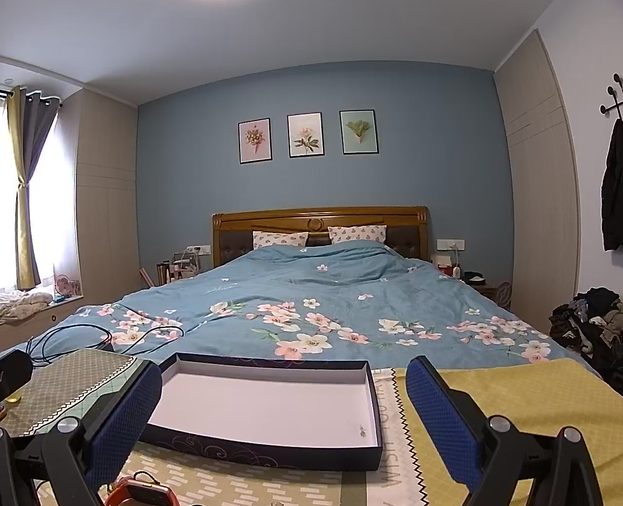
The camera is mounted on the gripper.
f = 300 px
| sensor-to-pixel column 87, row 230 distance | 208 cm. |
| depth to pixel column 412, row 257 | 228 cm. |
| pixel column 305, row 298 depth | 111 cm. |
